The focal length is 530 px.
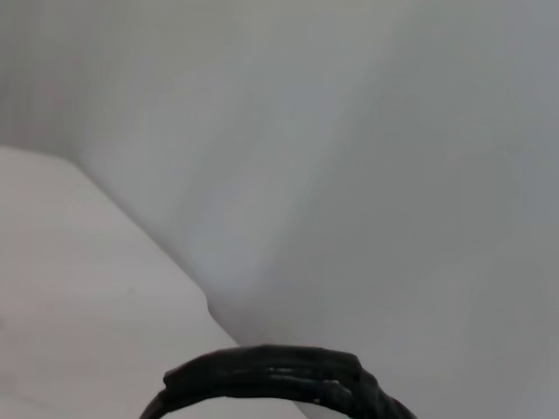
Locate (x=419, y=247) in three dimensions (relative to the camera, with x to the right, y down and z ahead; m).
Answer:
(0.118, 0.032, 0.467)

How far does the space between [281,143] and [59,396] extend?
334mm

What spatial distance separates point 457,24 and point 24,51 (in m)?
0.916

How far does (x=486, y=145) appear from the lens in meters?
0.434

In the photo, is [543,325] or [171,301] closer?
[543,325]

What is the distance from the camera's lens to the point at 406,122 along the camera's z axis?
48.6 cm

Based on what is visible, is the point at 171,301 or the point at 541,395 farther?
the point at 171,301

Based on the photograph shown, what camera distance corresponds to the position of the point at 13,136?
1.058 metres

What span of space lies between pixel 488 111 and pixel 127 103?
1.804 feet

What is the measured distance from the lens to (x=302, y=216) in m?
0.558

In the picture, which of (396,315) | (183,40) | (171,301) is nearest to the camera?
(396,315)

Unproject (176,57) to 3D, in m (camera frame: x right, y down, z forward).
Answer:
(-0.148, -0.210, 0.725)

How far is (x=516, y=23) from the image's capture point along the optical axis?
0.425 meters

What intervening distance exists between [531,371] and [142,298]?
1.203 feet

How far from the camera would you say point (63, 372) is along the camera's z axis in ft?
1.296

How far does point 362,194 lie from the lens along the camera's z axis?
20.13 inches

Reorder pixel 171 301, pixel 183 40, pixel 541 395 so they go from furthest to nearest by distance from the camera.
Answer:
pixel 183 40 > pixel 171 301 > pixel 541 395

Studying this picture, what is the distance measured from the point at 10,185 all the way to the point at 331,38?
439mm

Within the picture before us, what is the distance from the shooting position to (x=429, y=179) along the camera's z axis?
18.36 inches

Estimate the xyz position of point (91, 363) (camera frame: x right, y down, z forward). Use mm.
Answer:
(-152, 120, 418)

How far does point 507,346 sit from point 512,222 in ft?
0.314

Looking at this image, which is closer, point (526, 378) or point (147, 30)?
point (526, 378)

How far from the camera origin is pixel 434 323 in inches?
17.77
